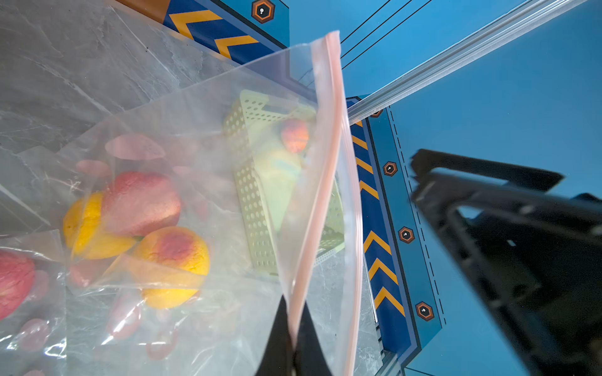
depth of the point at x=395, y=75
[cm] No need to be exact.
63
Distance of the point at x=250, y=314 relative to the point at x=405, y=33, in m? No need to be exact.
0.65
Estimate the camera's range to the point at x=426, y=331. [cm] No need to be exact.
58
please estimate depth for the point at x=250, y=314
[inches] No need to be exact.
13
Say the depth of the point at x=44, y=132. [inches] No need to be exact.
9
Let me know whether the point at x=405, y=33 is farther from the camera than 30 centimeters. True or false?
true
